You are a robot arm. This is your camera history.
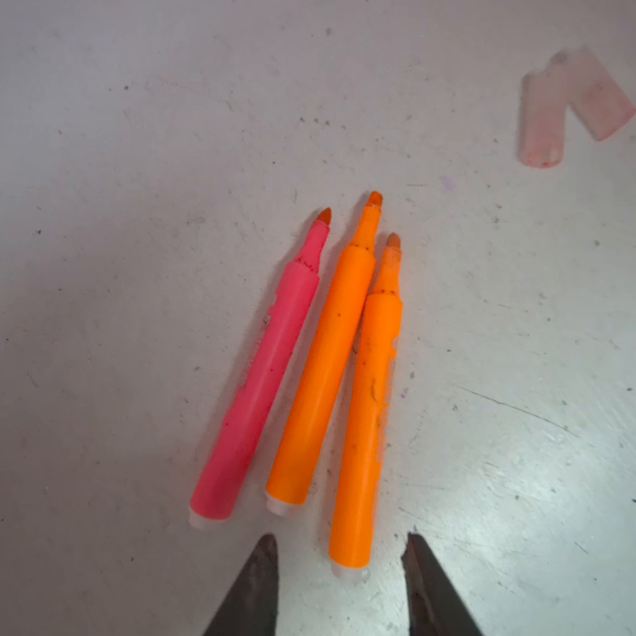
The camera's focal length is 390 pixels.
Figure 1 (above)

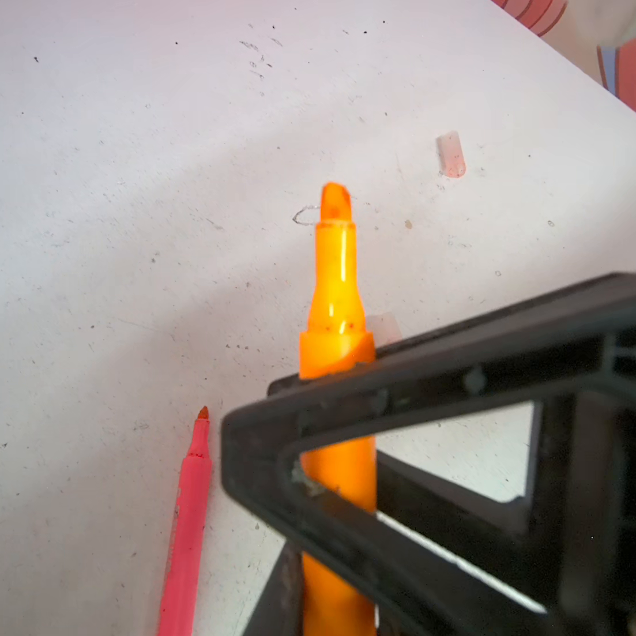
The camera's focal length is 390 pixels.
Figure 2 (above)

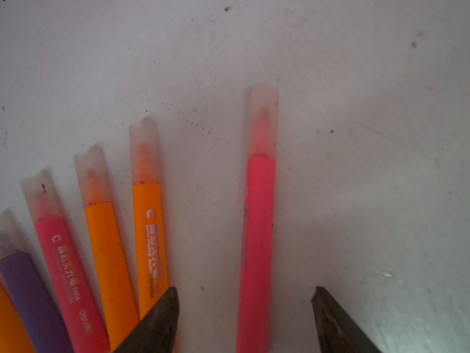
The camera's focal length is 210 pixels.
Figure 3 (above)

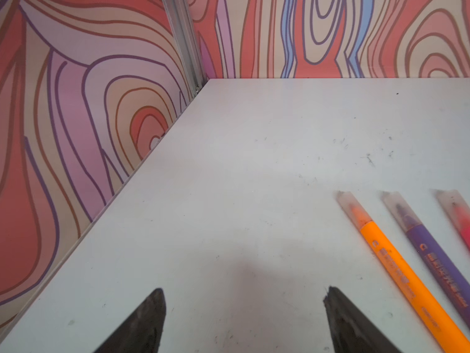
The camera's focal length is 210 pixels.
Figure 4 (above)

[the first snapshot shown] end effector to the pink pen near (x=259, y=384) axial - 6 centimetres
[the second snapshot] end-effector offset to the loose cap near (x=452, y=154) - Right: 10 centimetres, up: 7 centimetres and forward: 30 centimetres
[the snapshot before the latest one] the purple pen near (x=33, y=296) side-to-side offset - Left: 15 centimetres
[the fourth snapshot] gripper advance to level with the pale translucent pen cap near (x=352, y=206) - 11 centimetres
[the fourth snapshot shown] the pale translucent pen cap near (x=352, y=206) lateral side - Right
